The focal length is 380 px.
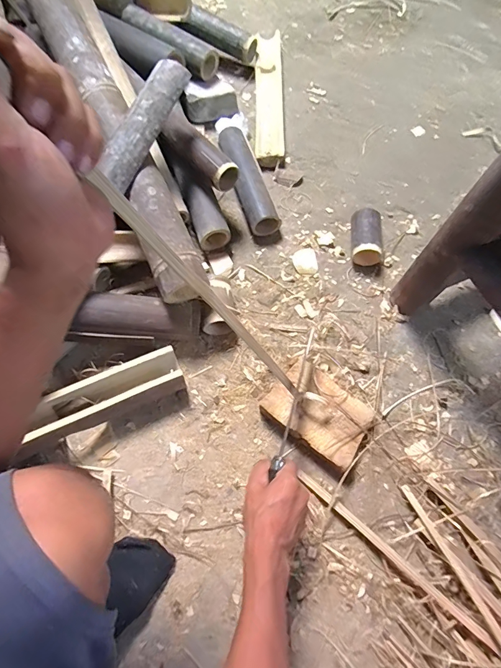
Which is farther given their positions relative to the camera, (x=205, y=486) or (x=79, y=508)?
(x=205, y=486)

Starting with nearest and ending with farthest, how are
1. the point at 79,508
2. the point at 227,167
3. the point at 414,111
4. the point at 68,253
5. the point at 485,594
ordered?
the point at 68,253
the point at 79,508
the point at 485,594
the point at 227,167
the point at 414,111

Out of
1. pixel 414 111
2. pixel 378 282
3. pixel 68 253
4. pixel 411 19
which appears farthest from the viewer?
pixel 411 19

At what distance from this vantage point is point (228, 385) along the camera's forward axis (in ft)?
2.277

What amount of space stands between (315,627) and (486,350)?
550 millimetres

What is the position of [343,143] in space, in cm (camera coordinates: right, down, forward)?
(22.3, -45.6, 91.7)

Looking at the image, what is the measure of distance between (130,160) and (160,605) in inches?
26.98

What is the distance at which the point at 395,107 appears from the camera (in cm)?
96.1

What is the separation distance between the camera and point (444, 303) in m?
0.755

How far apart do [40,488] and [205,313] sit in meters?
0.448

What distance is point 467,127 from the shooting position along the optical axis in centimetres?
93.3

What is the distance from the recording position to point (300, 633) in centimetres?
54.7

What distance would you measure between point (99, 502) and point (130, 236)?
1.868 ft

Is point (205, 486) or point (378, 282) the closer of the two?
point (205, 486)

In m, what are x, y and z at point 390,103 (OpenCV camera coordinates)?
(0.352, -0.581, 0.965)

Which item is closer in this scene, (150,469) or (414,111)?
(150,469)

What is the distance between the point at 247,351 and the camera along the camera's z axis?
0.717m

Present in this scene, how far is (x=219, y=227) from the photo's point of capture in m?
0.748

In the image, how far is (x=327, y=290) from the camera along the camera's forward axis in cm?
76.5

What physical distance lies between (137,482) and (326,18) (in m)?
1.310

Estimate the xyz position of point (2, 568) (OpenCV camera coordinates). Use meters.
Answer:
(-0.139, 0.132, 0.215)

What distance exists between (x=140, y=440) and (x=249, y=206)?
0.496 m

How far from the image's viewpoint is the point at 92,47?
70.8 centimetres
